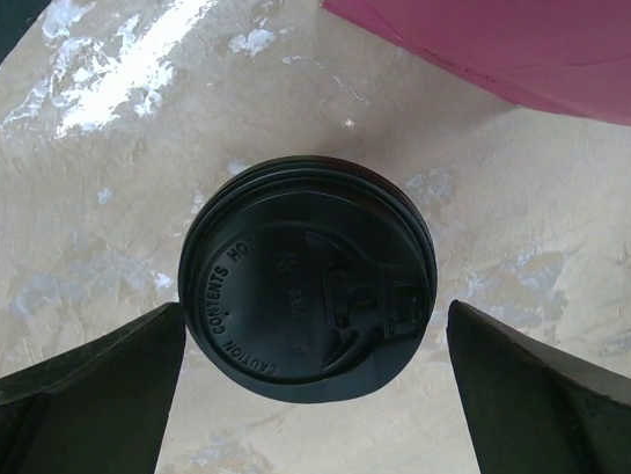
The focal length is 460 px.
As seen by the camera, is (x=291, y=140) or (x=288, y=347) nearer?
(x=288, y=347)

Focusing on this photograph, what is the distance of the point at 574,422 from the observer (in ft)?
0.240

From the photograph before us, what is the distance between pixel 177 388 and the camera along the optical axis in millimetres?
276

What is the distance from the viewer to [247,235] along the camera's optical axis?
139 mm

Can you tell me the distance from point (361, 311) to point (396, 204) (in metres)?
0.036

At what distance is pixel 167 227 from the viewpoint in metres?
0.242

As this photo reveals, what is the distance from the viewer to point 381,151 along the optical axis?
0.232 metres

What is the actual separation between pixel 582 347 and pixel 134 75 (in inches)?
11.62

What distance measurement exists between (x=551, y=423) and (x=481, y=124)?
0.178m

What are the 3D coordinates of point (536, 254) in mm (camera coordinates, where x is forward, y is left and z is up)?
(254, -124, -10)

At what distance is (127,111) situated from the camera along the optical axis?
0.729 ft

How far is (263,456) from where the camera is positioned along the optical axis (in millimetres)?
296

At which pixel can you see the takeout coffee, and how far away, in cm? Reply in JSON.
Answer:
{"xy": [288, 263], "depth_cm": 14.3}

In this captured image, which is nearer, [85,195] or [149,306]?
[85,195]

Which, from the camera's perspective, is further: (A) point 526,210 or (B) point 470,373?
(A) point 526,210

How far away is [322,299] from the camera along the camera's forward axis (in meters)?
0.147

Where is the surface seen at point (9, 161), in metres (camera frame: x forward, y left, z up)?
(0.228, 0.153, 0.038)
